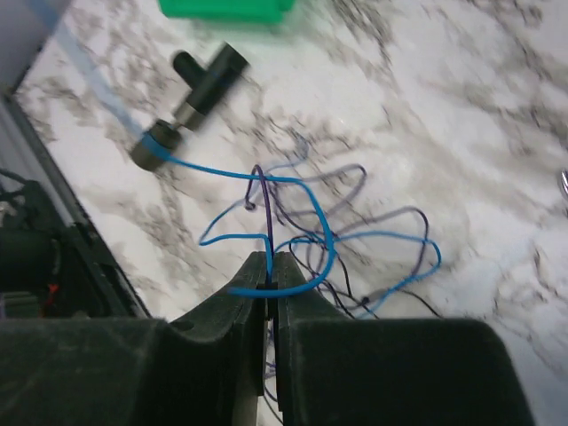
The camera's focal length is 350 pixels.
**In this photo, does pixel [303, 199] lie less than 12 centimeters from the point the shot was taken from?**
No.

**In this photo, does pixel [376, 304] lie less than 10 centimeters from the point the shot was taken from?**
No.

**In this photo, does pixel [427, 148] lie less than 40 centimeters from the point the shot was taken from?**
Yes.

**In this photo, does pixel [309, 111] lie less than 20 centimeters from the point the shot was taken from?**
No.

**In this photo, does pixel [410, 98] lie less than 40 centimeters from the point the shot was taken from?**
Yes.

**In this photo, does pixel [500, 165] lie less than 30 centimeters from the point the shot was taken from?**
Yes.

